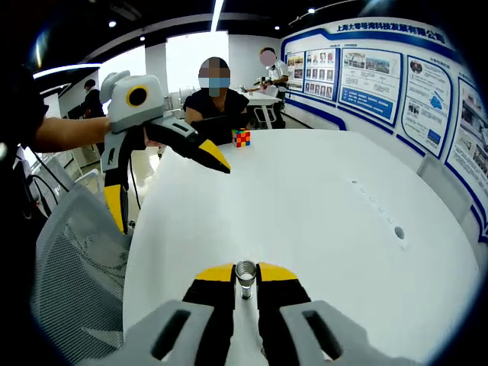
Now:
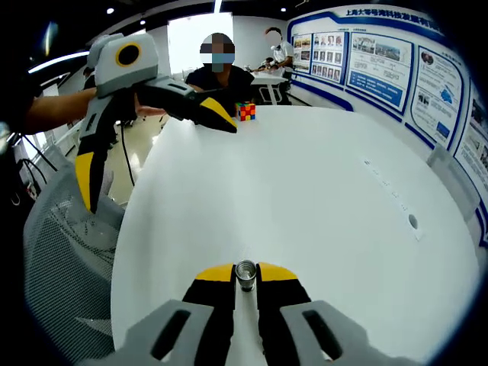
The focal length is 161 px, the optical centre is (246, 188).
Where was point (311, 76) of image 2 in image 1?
[304, 94]
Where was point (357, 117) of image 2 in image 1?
[348, 135]
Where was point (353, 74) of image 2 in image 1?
[345, 90]
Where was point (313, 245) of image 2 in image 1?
[301, 259]
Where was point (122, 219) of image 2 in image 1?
[131, 238]
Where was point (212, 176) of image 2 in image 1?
[212, 200]
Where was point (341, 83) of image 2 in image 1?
[334, 100]
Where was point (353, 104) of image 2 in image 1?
[345, 121]
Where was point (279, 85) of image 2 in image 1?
[273, 105]
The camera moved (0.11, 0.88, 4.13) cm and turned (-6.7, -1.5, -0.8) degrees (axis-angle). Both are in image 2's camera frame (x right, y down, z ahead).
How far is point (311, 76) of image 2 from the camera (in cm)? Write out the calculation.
In image 1: (304, 94)
Lens distortion: too large to triangulate
Estimated depth ≈ 270.6 cm
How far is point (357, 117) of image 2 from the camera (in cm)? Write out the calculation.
In image 1: (348, 135)
Lens distortion: too large to triangulate
Estimated depth ≈ 68.2 cm
